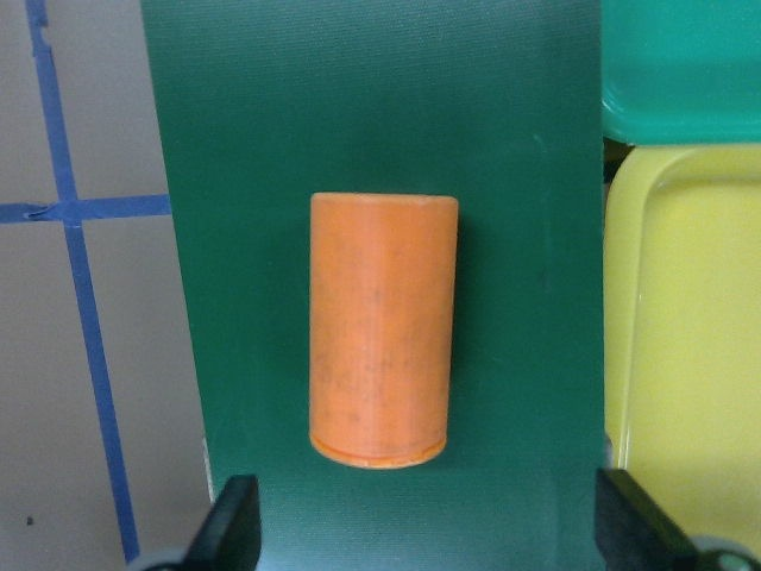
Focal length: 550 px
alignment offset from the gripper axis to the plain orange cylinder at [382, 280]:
left 1.2 cm / up 5.9 cm
